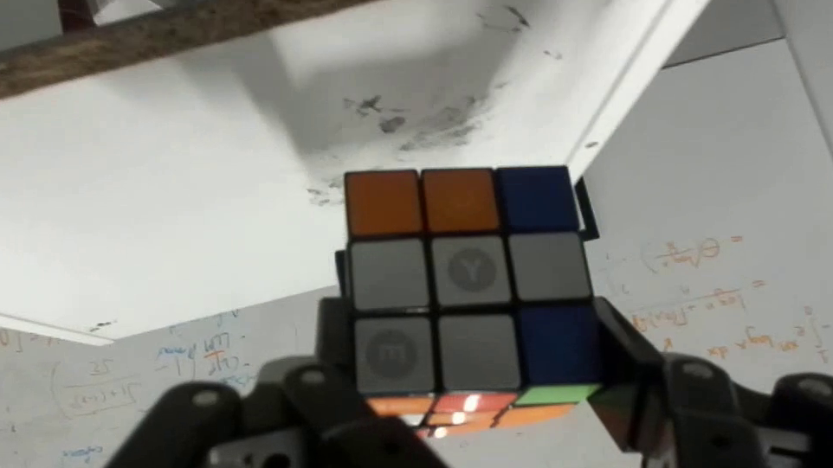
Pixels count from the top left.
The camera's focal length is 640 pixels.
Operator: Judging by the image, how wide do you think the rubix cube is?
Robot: I'd put it at 2.3 inches.
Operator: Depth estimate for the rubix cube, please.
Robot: Depth: 6.0 inches.
